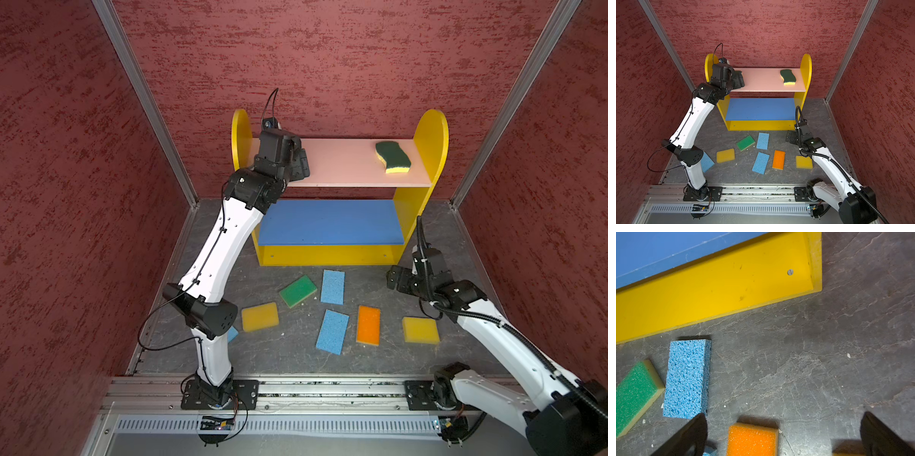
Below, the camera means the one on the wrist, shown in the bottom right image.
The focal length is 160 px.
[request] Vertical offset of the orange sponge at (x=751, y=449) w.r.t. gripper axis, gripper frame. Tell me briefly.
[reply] Moving 137 mm down aligns it.
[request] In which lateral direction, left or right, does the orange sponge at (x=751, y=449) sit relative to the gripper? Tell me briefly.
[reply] Left, judging by the image.
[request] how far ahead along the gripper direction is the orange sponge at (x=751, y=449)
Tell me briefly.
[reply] Around 62 mm forward.
